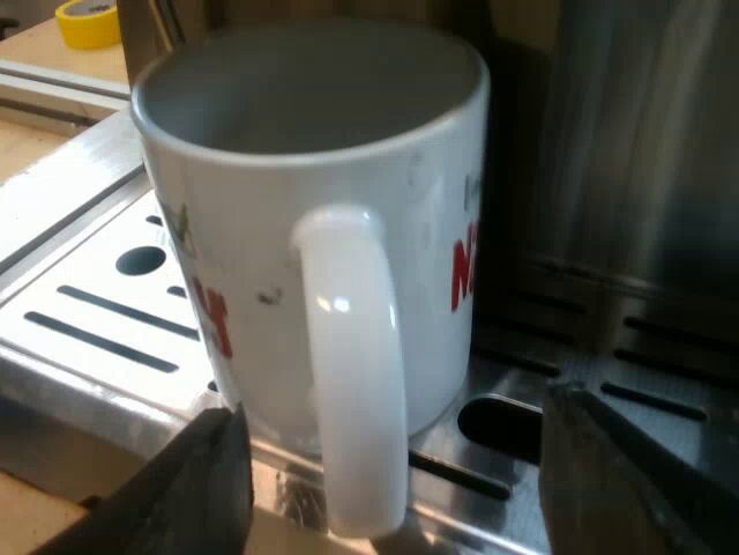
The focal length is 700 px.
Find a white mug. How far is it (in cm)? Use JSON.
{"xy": [289, 253], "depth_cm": 15.2}
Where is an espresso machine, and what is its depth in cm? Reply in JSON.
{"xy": [606, 289], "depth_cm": 25.3}
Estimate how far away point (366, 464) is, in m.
0.134
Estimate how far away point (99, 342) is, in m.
0.242
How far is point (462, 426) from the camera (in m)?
0.212
